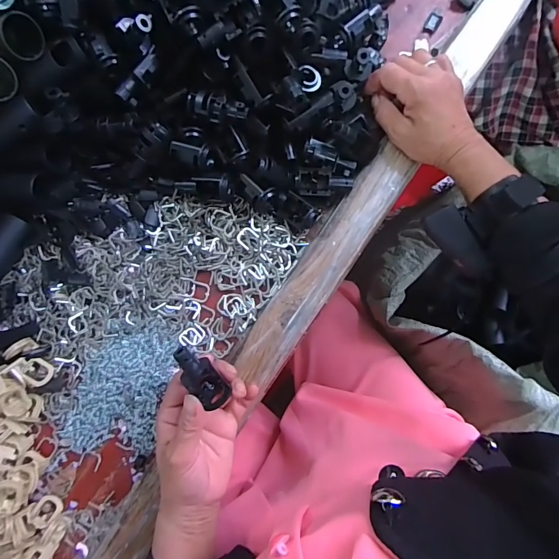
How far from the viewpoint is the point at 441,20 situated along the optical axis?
0.398 meters

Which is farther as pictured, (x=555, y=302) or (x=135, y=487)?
(x=135, y=487)

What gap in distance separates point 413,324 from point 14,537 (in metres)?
0.438

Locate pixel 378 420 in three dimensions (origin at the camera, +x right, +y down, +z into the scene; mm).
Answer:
(108, 156, 428)

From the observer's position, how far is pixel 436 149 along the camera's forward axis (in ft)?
1.129

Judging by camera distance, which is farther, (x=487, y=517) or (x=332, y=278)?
(x=332, y=278)

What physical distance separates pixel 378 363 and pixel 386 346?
3.4 cm

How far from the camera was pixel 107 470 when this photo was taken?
36.5 cm

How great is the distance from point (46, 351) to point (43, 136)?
19.0 centimetres

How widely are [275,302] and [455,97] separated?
0.790 ft

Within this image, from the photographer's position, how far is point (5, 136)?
1.042ft

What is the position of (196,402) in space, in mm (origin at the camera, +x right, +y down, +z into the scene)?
(-61, 91, 289)

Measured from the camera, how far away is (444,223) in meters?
0.357

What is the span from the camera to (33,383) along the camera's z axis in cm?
35.0

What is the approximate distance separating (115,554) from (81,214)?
306mm

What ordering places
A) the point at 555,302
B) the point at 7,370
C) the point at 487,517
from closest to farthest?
the point at 487,517 < the point at 555,302 < the point at 7,370

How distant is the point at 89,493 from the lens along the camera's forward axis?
1.188 ft

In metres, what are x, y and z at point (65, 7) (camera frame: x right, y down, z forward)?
(-0.159, -0.203, 0.290)

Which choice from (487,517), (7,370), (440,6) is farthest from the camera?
(440,6)

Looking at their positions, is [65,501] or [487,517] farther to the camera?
[65,501]

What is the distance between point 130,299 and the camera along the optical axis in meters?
0.367

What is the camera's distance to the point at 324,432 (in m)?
0.424

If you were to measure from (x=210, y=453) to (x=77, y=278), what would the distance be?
0.201 meters
